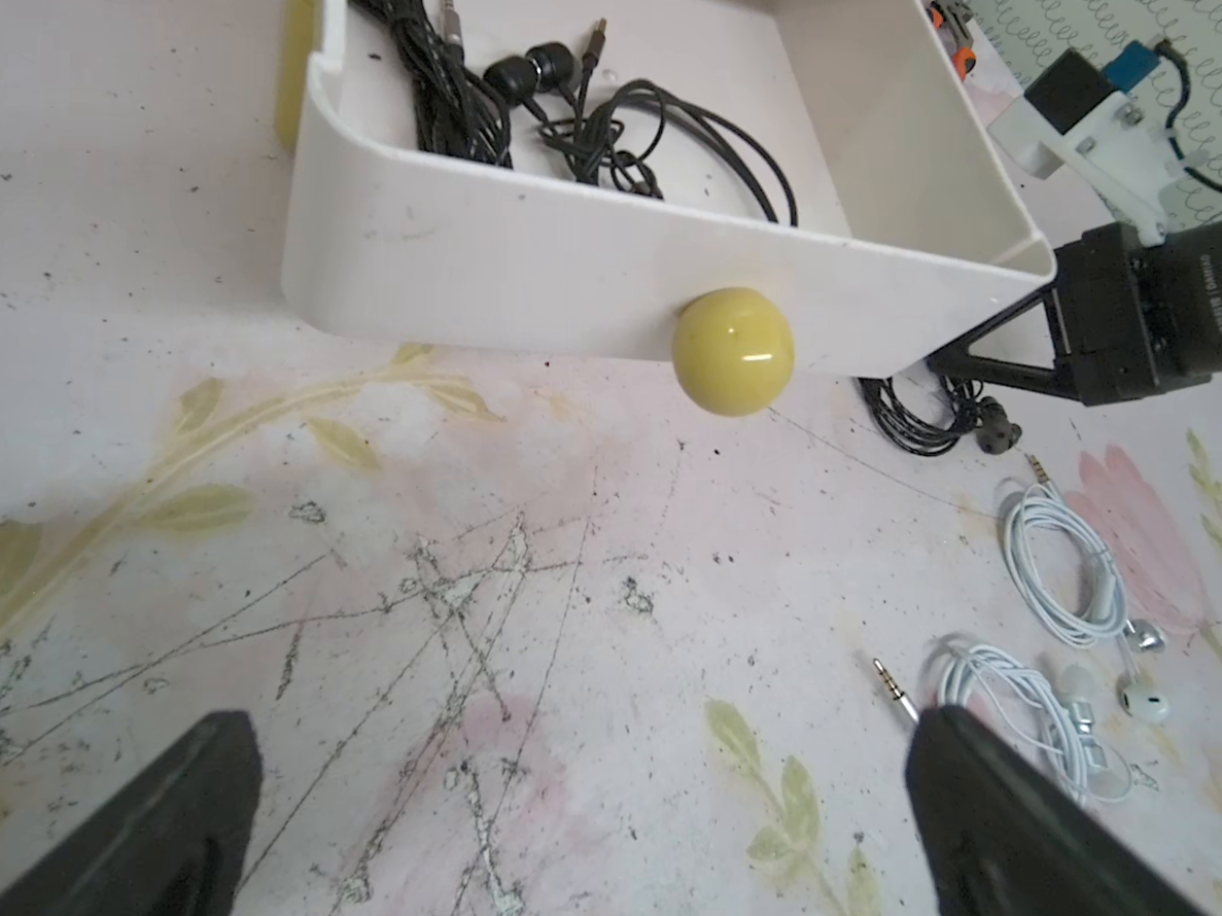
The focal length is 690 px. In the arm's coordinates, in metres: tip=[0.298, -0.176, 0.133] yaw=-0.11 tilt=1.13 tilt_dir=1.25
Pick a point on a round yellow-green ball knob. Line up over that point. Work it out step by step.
Round yellow-green ball knob: at (731, 336)
Going straight down, the gripper lands at: (410, 814)
Gap right in the picture ≈ 0.037 m
Gap up in the picture ≈ 0.080 m
Picture right, in the arm's axes = (cos(yaw), sin(yaw)) = (cos(-0.11), sin(-0.11)) = (0.994, -0.110)
Picture up, in the arm's axes = (-sin(yaw), cos(yaw)) = (0.110, 0.994)
Move = gap right * picture right + gap up * picture up = 0.037 * (0.994, -0.110) + 0.080 * (0.110, 0.994) = (0.046, 0.075) m
Target = tip + move = (0.298, -0.176) + (0.046, 0.075) = (0.344, -0.101) m
Length of the move = sqrt(0.046^2 + 0.075^2) = 0.088 m
Lined up to begin with (within 0.02 m)? 0.088 >= 0.02, so no
